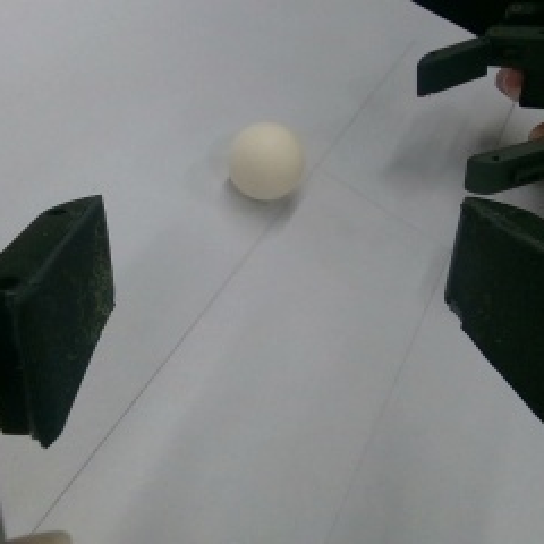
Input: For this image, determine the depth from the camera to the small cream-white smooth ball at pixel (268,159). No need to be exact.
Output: 24 cm
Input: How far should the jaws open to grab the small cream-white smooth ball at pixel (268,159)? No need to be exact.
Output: 4 cm
